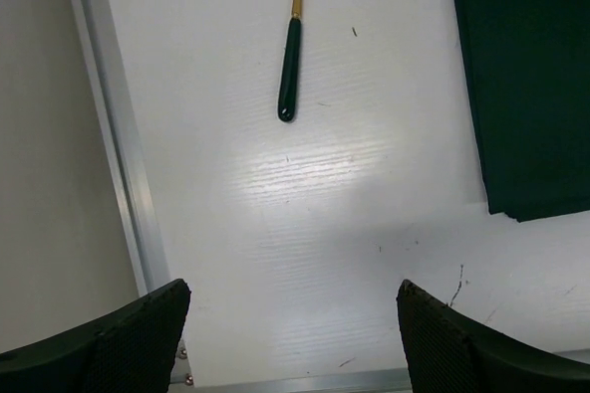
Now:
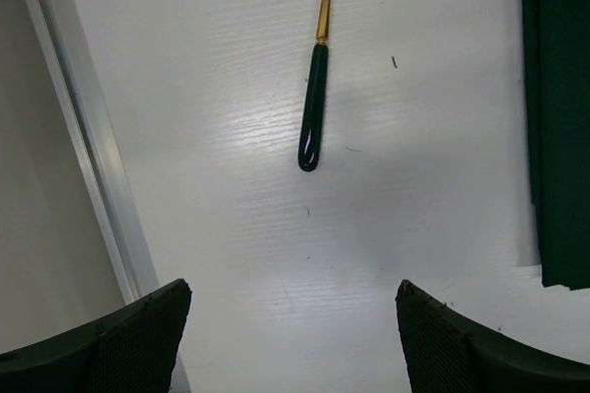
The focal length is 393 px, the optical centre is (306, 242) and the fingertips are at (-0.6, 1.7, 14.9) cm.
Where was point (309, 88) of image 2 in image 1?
[286, 55]
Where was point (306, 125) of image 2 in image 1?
[284, 84]
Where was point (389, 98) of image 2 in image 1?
[351, 61]
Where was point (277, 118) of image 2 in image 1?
[261, 82]
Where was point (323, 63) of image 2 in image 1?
[297, 34]
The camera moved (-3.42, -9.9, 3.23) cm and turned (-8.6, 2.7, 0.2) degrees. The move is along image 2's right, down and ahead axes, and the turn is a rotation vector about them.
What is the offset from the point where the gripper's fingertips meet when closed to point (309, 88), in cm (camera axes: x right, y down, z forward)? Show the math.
Match in image 1: (286, 55)
Lens distortion: small
With the camera's turn undone = (286, 55) rotated by (8.6, -2.7, -0.2) degrees = (264, -24)
Parallax in y = -24 - 88 = -112 px
Pixels from centre = -24 - 242 = -266 px
Depth = (focal length * move down - pixels from centre * move ahead) / parallax = (393 * (-9.9) - (-266) * 3.23) / (-112) = (-3890.7 - (-859.18)) / (-112) = -3031.52 / (-112) = 27.1 cm
Right of the camera = (x - centre x) * depth / focal length = (309 - 306) * 27.1 / 393 = 0.2 cm
Down from the camera = (y - centre y) * depth / focal length = (88 - 242) * 27.1 / 393 = -10.6 cm
From the fingertips = (right, down, depth) - fingertips = (0.2, -10.6, 27.1) - (-0.6, 1.7, 14.9) = (0.8, -12.3, 12.2) cm
Between the fingers? no
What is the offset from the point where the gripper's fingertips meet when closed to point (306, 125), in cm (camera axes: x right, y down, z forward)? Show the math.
Match in image 1: (284, 84)
Lens distortion: small
With the camera's turn undone = (284, 84) rotated by (8.6, -2.7, -0.2) degrees = (262, 10)
Parallax in y = 10 - 125 = -115 px
Pixels from centre = 10 - 242 = -232 px
Depth = (focal length * move down - pixels from centre * move ahead) / parallax = (393 * (-9.9) - (-232) * 3.23) / (-115) = (-3890.7 - (-749.36)) / (-115) = -3141.34 / (-115) = 27.3 cm
Right of the camera = (x - centre x) * depth / focal length = (306 - 306) * 27.3 / 393 = 0.0 cm
Down from the camera = (y - centre y) * depth / focal length = (125 - 242) * 27.3 / 393 = -8.1 cm
From the fingertips = (right, down, depth) - fingertips = (0.0, -8.1, 27.3) - (-0.6, 1.7, 14.9) = (0.6, -9.8, 12.4) cm
Between the fingers? no
